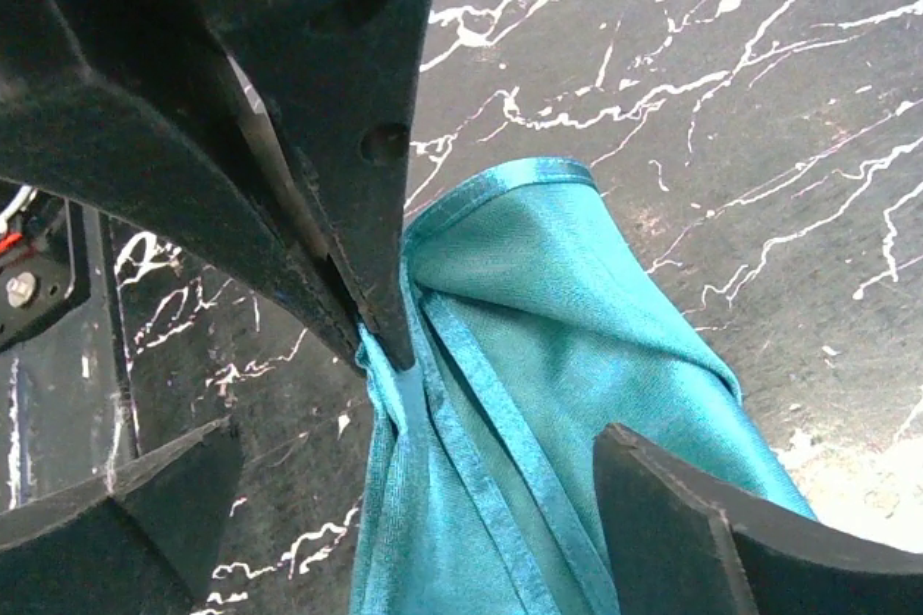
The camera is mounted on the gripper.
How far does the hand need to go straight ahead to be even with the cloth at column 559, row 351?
about 39 millimeters
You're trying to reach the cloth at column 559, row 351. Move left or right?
right
